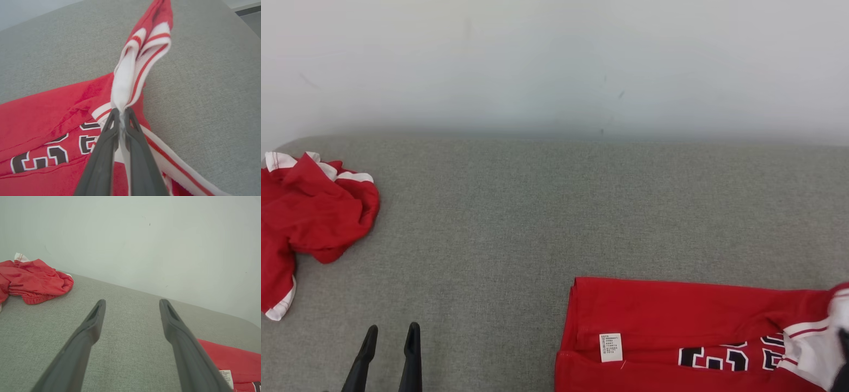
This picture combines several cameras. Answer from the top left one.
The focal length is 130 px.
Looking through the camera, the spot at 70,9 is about 322 mm away.
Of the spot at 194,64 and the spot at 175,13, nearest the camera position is the spot at 194,64.
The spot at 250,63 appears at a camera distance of 205 mm.
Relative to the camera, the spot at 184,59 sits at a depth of 215 mm.
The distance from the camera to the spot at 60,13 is 318 mm.
